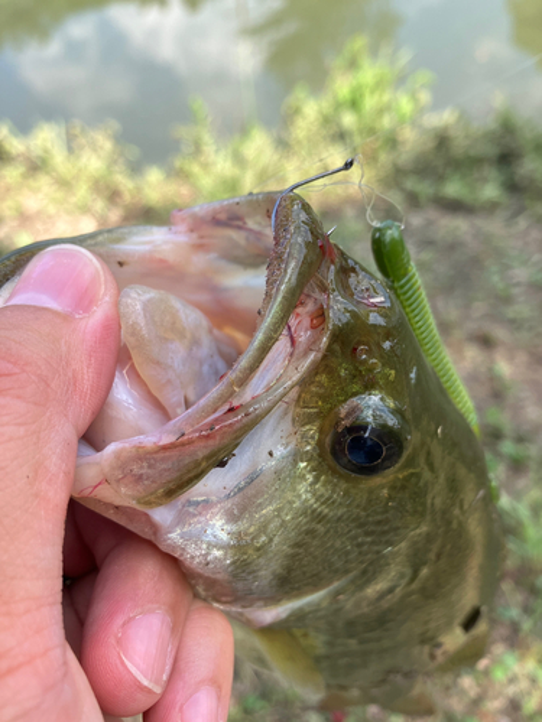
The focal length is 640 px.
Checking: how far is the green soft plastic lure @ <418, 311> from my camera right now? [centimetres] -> approx. 14.0 cm
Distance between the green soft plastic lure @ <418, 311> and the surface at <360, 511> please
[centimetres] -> approx. 4.5 cm
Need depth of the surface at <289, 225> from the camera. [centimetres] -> approx. 11.4 cm
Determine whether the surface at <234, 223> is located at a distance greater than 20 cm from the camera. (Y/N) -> N
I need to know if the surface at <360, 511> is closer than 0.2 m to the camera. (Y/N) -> Y
